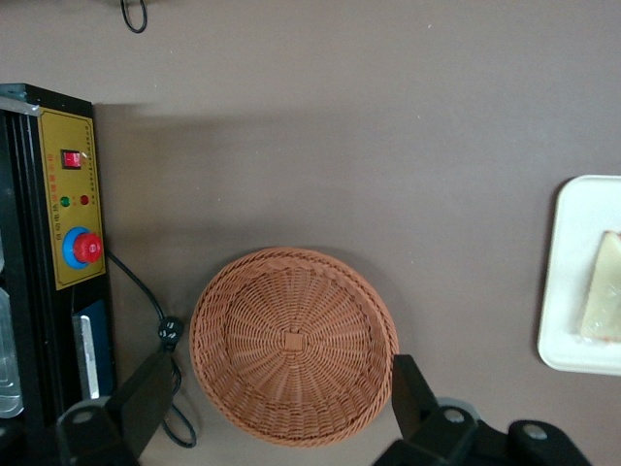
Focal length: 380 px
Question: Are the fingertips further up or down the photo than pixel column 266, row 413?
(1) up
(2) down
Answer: (1)

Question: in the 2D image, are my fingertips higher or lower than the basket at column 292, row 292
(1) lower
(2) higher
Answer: (1)

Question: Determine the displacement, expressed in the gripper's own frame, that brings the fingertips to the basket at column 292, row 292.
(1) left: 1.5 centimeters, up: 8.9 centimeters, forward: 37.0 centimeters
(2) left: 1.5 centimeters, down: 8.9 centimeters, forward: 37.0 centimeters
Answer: (2)

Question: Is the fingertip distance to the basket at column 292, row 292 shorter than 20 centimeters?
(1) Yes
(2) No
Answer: (2)

